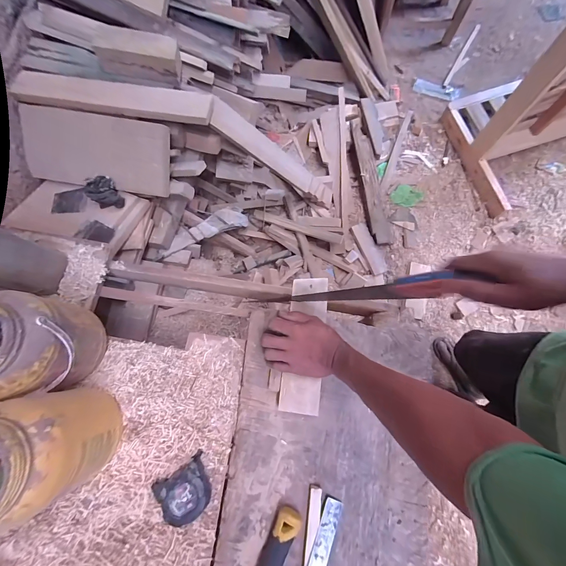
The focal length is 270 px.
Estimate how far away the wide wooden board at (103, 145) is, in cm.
76.1
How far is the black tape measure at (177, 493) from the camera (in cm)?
47.7
